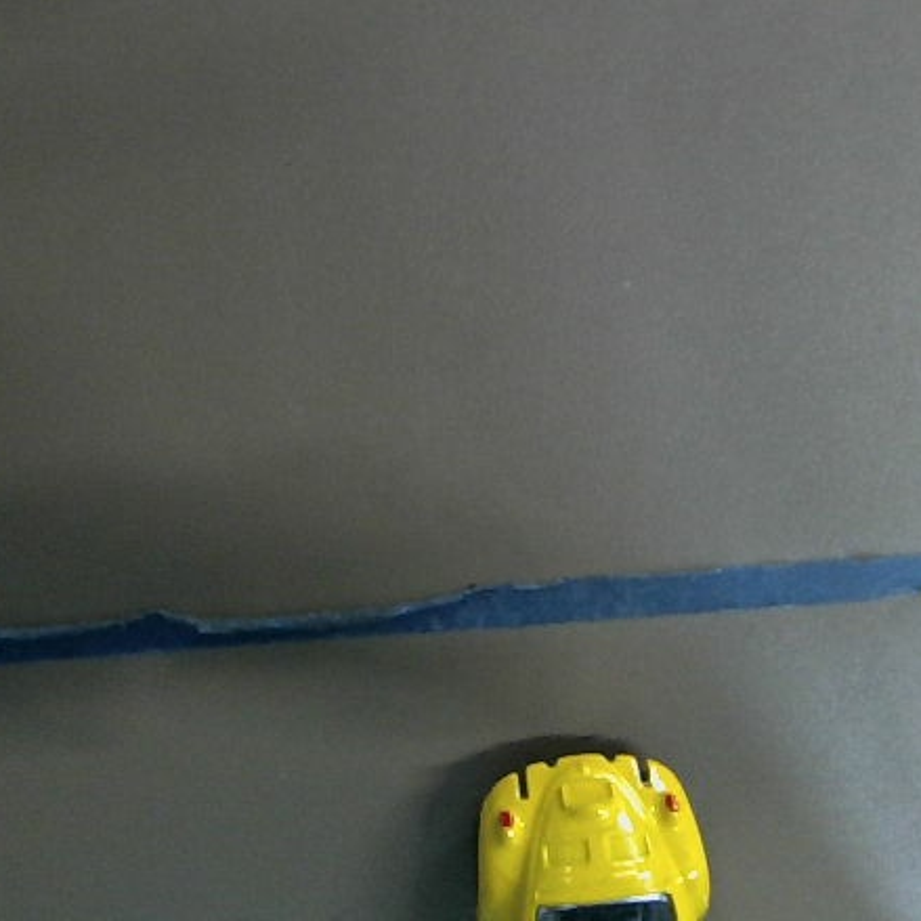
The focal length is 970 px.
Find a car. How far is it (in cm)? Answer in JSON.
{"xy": [596, 850], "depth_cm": 18.0}
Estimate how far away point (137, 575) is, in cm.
19.1
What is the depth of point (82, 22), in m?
0.168
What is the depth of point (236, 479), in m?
0.188
